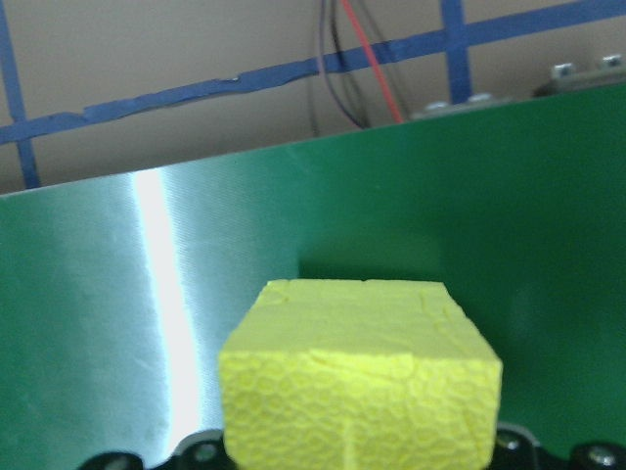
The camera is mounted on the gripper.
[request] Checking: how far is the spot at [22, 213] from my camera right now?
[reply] 18.3 centimetres
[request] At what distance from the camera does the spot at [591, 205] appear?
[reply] 14.5 centimetres
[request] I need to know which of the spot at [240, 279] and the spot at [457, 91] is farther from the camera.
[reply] the spot at [457, 91]
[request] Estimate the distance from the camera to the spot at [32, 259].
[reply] 18.5 centimetres
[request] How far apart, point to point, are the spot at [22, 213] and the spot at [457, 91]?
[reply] 19.7 centimetres
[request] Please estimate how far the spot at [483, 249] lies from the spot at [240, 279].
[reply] 8.8 centimetres
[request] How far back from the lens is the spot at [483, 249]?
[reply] 15.3 centimetres
